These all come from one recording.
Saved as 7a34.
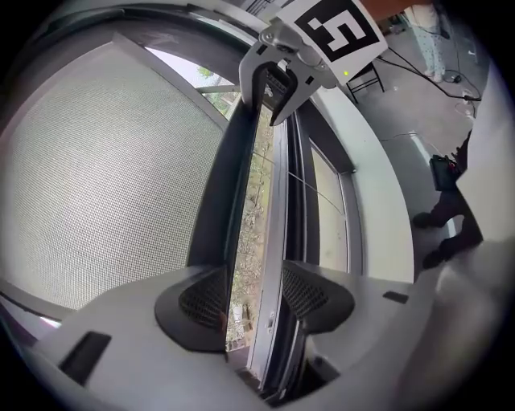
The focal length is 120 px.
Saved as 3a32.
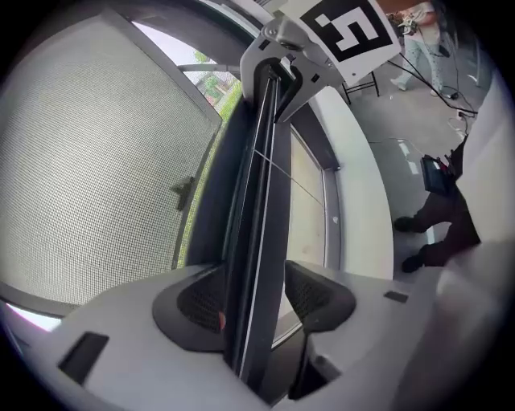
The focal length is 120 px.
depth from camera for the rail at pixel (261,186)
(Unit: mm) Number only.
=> 130
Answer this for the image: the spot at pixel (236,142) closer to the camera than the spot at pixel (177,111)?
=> yep
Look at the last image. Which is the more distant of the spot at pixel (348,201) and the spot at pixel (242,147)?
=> spot at pixel (348,201)
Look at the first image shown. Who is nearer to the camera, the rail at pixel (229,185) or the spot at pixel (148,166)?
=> rail at pixel (229,185)
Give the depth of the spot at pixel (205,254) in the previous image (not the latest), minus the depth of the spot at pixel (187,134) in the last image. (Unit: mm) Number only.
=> -285
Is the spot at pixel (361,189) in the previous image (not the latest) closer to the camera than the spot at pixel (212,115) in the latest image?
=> nope
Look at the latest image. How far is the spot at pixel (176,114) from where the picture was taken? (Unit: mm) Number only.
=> 331
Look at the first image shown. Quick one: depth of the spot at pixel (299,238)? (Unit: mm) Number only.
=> 180
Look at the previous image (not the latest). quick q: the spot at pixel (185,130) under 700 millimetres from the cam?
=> yep
